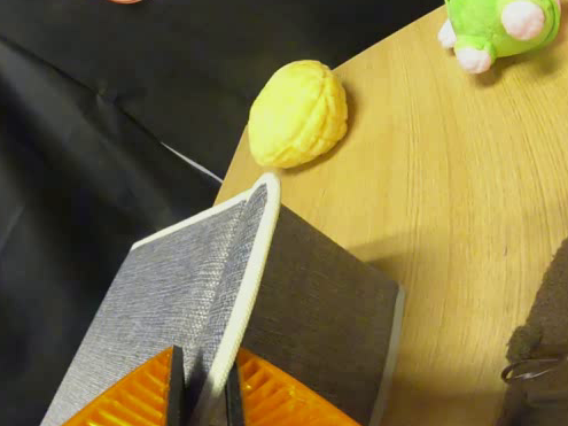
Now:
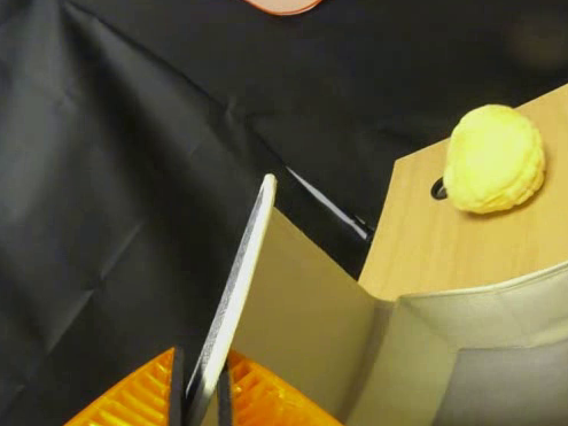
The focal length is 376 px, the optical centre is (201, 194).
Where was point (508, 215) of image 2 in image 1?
[314, 167]
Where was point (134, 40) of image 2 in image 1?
[14, 40]
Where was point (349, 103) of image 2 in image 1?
[200, 77]
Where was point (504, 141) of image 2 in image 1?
[287, 95]
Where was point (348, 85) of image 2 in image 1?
[195, 60]
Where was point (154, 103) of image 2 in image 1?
[29, 97]
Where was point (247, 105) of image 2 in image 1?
[115, 88]
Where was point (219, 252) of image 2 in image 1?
[96, 226]
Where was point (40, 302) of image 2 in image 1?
out of view
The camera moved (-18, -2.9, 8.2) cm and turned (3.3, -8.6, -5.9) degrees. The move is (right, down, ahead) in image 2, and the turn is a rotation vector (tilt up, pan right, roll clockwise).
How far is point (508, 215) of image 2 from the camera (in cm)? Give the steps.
Match in image 1: (314, 167)
Lens distortion: too large to triangulate
Depth ≈ 38.3 cm
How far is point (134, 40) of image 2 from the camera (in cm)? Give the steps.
Match in image 1: (14, 40)
Lens distortion: too large to triangulate
Depth ≈ 102.3 cm
